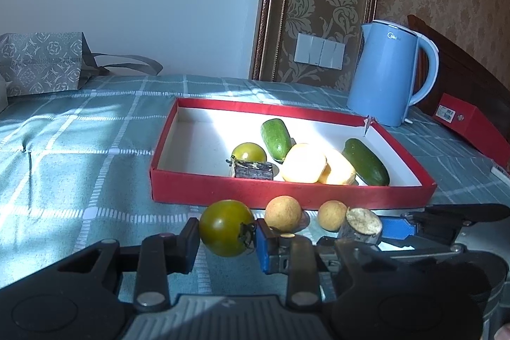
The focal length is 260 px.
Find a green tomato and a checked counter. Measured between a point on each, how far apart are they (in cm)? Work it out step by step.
Green tomato: at (226, 227), depth: about 13.4 cm
Checked counter: at (43, 162), depth: about 23.8 cm
Difference in the image plane: about 20.6 cm
Depth difference = 23.8 - 13.4 = 10.4 cm
Total distance = sqrt(difference in the image plane^2 + depth difference^2) = sqrt(20.6^2 + 10.4^2) = 23.1 cm
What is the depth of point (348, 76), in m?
0.781
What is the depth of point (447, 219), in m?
0.141
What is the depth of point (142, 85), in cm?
50.4
